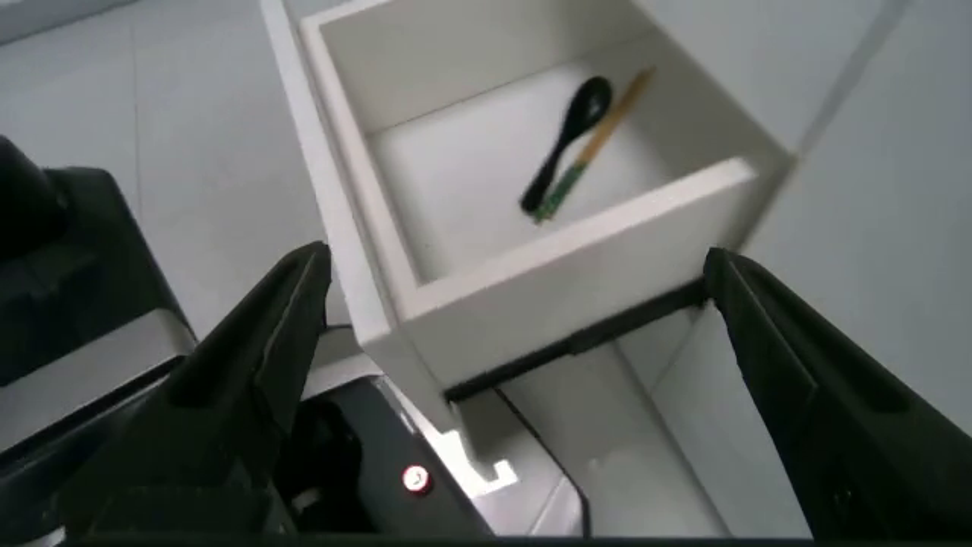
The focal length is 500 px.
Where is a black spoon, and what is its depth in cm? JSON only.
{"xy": [588, 107], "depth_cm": 50.0}
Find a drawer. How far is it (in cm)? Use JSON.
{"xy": [444, 78], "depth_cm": 52.1}
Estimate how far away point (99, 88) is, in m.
1.15
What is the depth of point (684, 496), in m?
0.73
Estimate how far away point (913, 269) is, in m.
0.21
